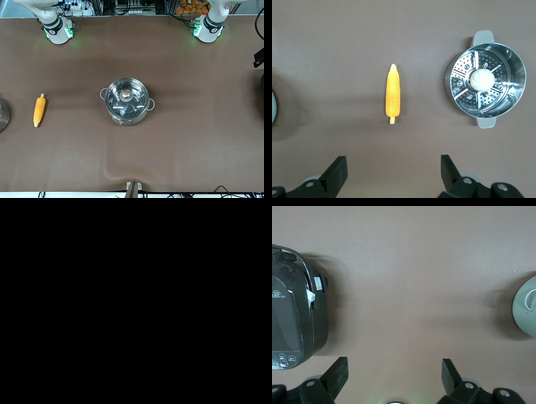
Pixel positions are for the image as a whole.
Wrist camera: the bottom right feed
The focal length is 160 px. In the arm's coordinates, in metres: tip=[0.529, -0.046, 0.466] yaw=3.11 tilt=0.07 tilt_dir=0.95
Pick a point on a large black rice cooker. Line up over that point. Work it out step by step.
Large black rice cooker: pixel (292, 317)
Where the gripper would land: (407, 305)
Gap right in the image ≈ -0.329 m
Gap up in the image ≈ -0.007 m
Image right, in the arm's axes = (cos(yaw), sin(yaw)) = (cos(3.11), sin(3.11)) = (-1.000, 0.032)
Image up, in the arm's axes = (-sin(yaw), cos(yaw)) = (-0.032, -1.000)
Move = gap right × image right + gap up × image up = -0.329 × (-1.000, 0.032) + (-0.007) × (-0.032, -1.000) = (0.329, -0.004) m
Goal = tip + move = (0.529, -0.046) + (0.329, -0.004) = (0.858, -0.050) m
Length of the move = √(0.329² + (-0.004)²) = 0.329 m
Already lined up (within 0.02 m)? 0.329 ≥ 0.02, so no
